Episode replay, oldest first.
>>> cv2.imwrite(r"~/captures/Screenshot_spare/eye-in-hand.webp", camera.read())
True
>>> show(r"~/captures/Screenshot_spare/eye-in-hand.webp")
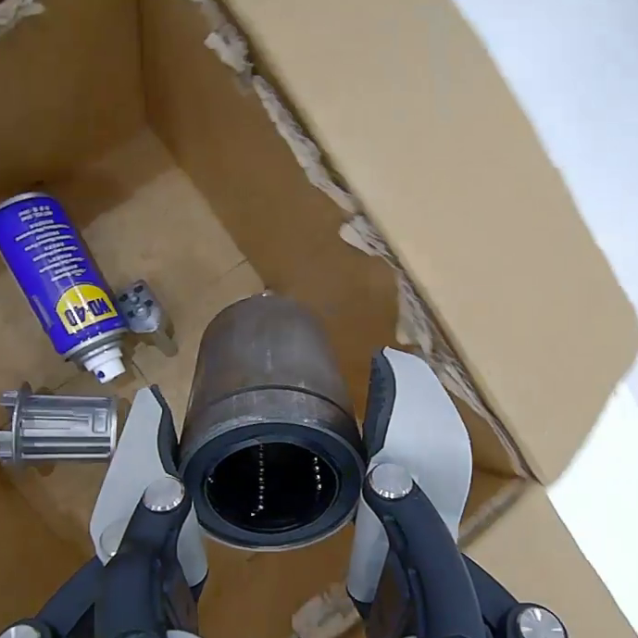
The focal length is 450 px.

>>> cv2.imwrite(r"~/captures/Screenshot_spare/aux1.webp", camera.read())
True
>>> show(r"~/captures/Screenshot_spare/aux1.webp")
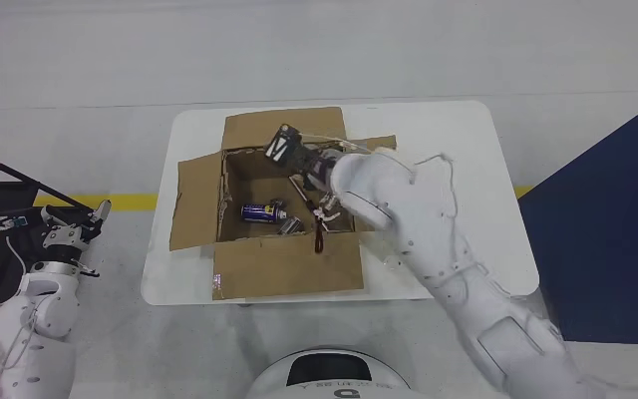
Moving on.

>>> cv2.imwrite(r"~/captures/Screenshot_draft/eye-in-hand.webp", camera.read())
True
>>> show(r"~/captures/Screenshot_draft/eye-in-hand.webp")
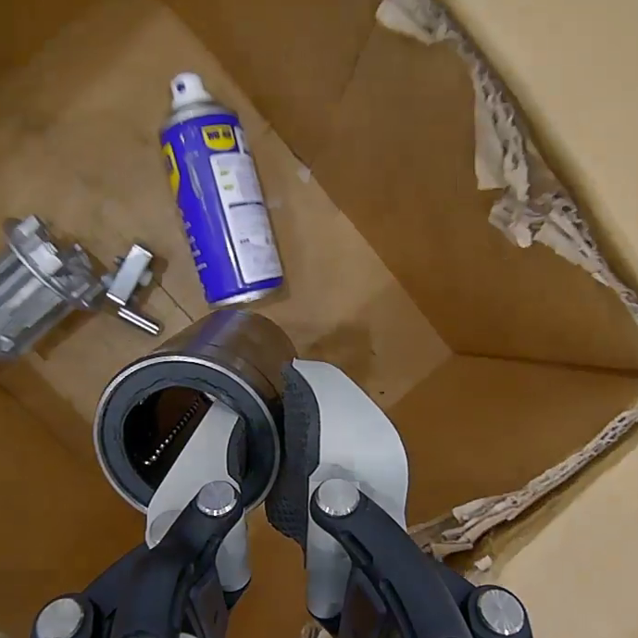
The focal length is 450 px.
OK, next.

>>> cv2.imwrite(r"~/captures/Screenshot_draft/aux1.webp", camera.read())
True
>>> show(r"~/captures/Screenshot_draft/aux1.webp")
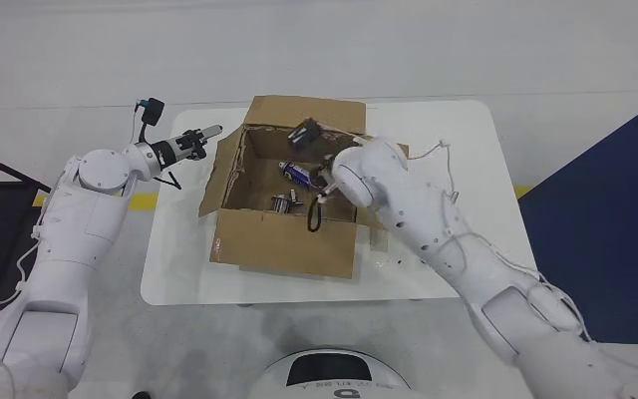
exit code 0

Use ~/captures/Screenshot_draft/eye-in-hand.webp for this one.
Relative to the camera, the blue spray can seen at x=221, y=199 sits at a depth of 223 mm.
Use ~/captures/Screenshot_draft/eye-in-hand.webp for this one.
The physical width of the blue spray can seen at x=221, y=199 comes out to 44 mm.
